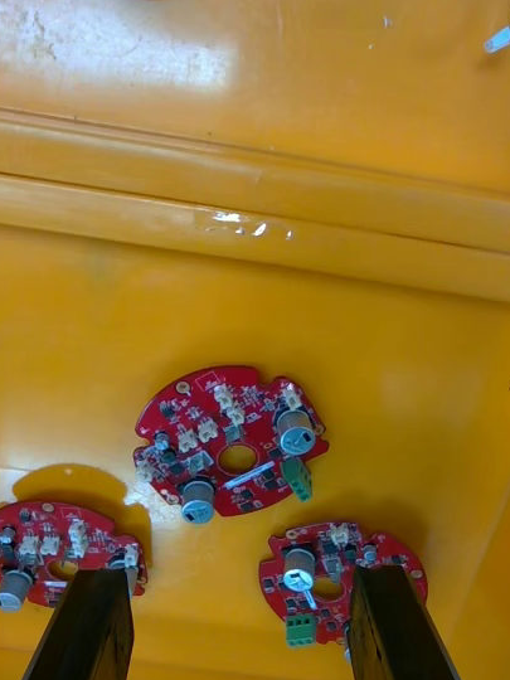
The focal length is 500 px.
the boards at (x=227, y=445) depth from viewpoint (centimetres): 24.1
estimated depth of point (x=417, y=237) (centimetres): 15.6
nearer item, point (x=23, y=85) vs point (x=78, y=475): point (x=23, y=85)
